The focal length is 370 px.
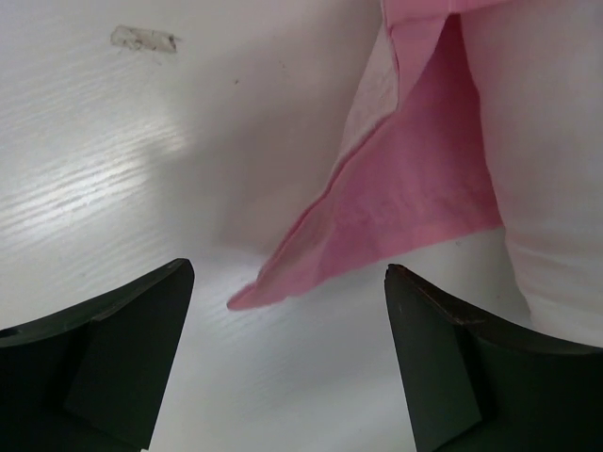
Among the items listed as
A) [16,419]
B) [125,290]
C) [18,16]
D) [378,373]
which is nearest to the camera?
[16,419]

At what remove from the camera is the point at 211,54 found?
189 mm

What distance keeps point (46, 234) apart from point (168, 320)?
11.4 centimetres

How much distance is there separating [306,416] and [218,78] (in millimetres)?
228

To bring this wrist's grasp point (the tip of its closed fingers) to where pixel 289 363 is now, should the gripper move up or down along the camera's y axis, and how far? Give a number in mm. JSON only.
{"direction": "down", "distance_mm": 73}

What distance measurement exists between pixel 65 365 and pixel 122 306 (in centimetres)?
2.4

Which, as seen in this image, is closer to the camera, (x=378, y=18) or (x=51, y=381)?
(x=51, y=381)

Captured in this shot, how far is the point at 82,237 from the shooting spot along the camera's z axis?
0.642 feet

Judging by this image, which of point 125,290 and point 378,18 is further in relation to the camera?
point 378,18

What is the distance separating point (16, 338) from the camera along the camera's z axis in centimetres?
7.1

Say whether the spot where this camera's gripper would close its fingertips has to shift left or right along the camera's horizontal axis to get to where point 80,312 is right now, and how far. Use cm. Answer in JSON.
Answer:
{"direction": "left", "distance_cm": 4.9}

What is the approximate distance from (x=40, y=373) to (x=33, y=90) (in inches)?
6.49

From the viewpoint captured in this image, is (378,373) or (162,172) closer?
(162,172)

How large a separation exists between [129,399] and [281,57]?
0.571 feet

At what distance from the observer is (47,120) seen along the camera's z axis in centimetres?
17.9

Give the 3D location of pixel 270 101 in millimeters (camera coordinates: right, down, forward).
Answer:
(-17, -70, 202)

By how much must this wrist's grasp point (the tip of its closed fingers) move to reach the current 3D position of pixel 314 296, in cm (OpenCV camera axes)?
(1.4, 2.6, 8.9)

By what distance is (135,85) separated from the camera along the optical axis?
0.185 meters

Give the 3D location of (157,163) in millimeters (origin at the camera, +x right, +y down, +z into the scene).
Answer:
(-76, -35, 196)

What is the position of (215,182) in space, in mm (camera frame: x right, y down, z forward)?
(-48, -26, 205)

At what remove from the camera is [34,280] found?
195 millimetres

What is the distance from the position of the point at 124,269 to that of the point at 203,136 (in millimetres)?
86

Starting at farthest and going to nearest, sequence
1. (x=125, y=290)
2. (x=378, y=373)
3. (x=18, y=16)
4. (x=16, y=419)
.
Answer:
(x=378, y=373)
(x=18, y=16)
(x=125, y=290)
(x=16, y=419)

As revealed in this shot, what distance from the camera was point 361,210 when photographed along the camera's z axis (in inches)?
8.95

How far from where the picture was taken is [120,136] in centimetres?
18.8

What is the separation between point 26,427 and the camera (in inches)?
2.58

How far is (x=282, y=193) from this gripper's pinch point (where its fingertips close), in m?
0.076
